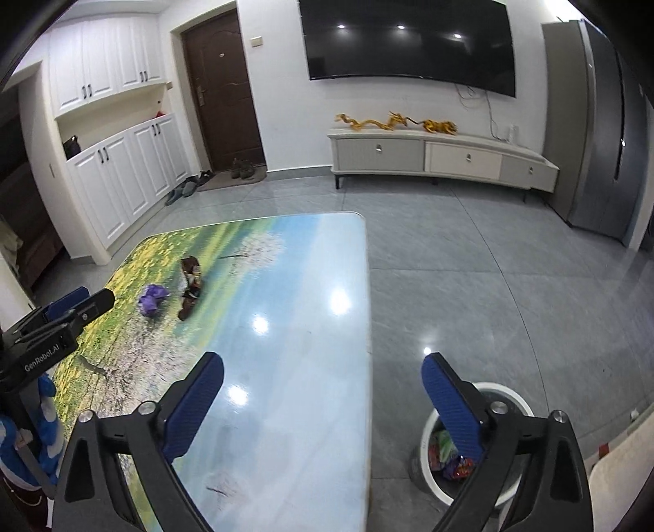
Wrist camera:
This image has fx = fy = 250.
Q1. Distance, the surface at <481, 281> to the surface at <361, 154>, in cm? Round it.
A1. 111 cm

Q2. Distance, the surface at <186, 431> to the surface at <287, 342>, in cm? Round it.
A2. 21 cm

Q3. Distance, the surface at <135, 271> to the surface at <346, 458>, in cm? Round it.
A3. 54 cm

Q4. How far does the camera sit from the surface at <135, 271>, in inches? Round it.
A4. 17 in

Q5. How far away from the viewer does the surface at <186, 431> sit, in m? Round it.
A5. 0.07 m

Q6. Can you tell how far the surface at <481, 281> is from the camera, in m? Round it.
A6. 0.93 m

